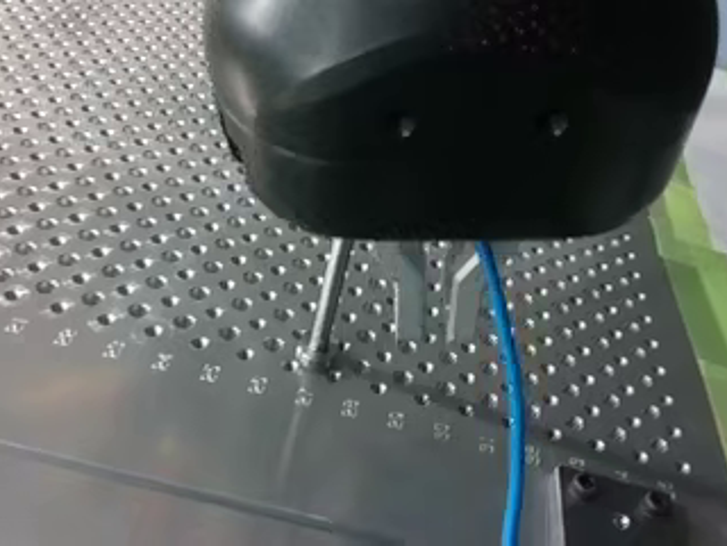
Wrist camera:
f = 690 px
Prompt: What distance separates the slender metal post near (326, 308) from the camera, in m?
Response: Roughly 0.285 m from the viewpoint.

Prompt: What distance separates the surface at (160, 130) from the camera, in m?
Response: Roughly 0.420 m from the viewpoint.

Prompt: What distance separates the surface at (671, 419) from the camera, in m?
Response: Roughly 0.324 m from the viewpoint.

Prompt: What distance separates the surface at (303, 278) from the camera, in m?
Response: Roughly 0.346 m from the viewpoint.

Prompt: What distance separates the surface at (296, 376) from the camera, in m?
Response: Roughly 0.295 m from the viewpoint.

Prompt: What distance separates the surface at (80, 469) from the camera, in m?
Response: Roughly 0.242 m from the viewpoint.

